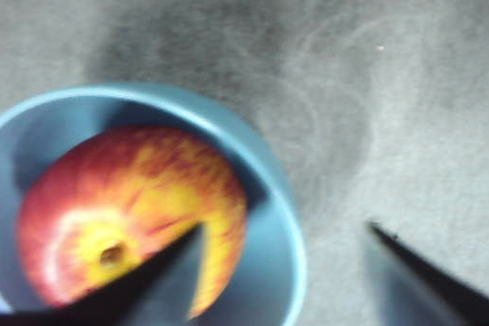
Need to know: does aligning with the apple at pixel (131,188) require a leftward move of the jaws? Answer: Yes
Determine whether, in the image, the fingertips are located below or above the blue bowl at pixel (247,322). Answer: Above
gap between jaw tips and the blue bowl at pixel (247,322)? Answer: Roughly 50 mm
